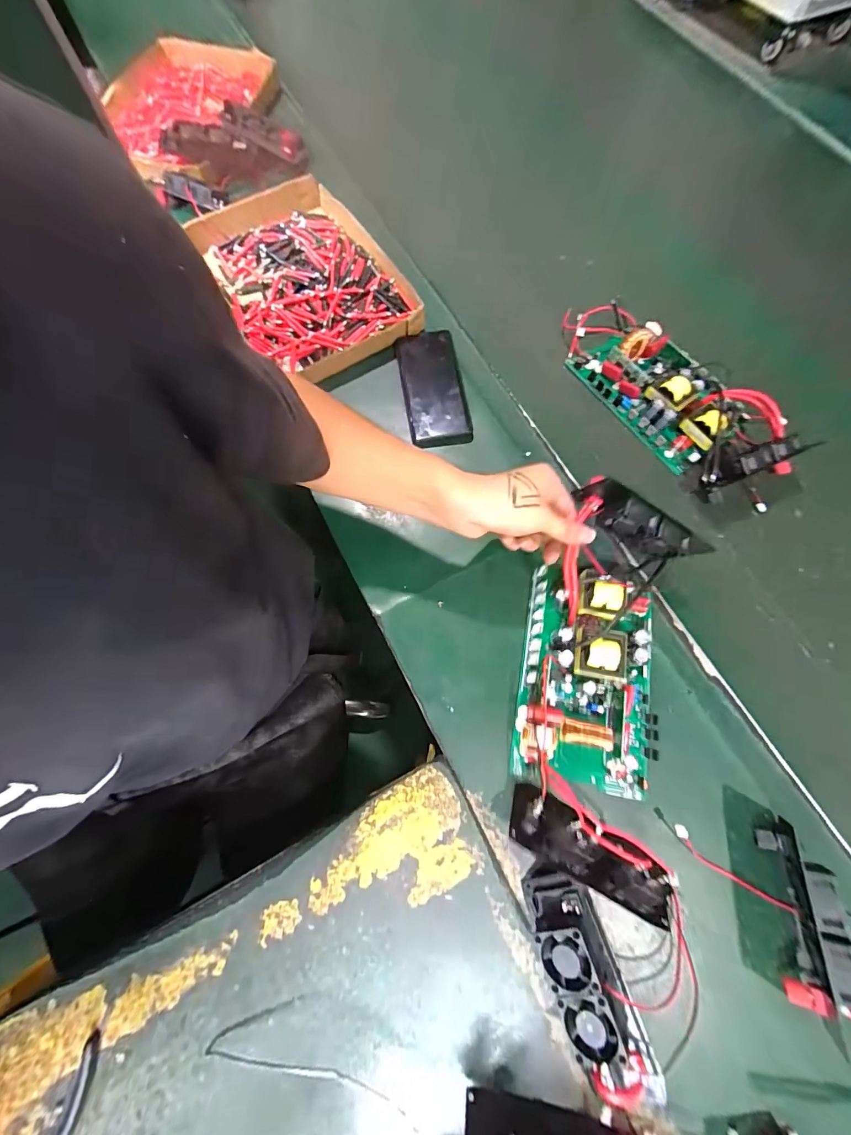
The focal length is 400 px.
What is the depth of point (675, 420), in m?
0.477
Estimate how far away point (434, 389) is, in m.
0.503
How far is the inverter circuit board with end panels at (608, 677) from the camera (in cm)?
37.5
